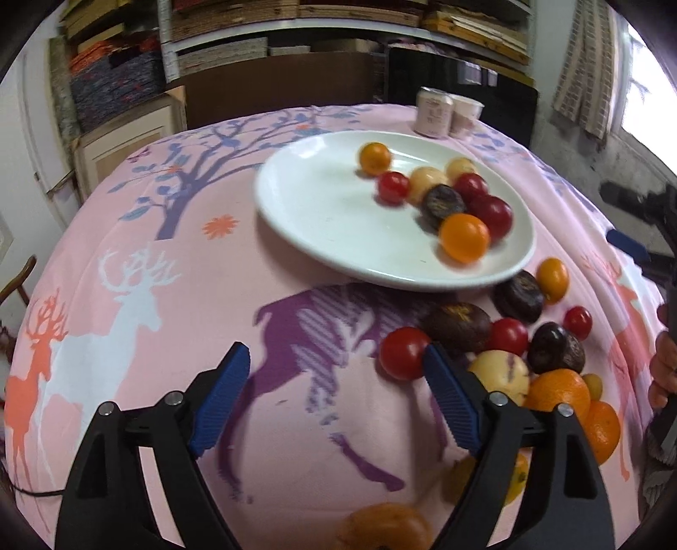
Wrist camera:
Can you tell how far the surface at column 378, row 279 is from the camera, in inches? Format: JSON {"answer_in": 5.4}
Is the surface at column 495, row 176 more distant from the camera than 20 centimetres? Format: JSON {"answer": true}
